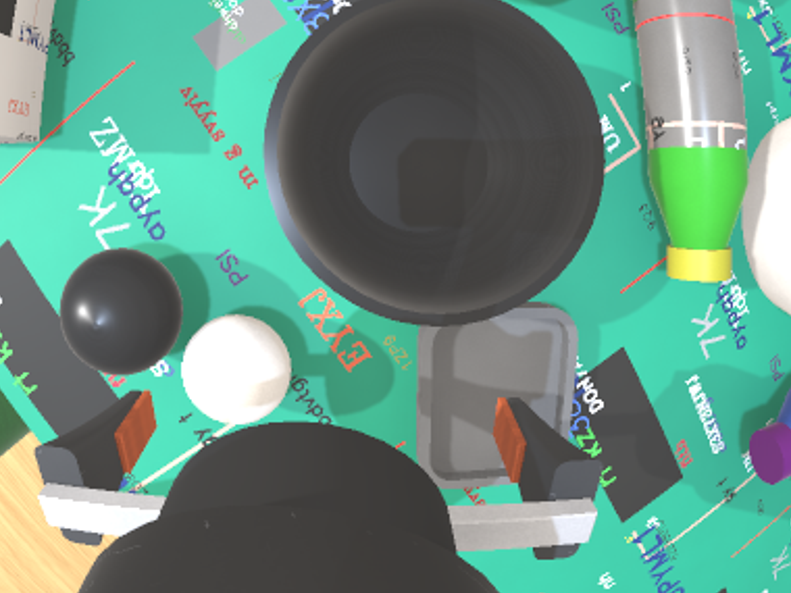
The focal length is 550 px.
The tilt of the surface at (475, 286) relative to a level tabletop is 73 deg.
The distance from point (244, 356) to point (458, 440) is 11 cm.
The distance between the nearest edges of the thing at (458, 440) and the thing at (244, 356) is 5 cm.
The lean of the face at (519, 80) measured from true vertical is 24 deg.
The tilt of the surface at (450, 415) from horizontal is 0 deg.
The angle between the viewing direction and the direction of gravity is 11 deg.
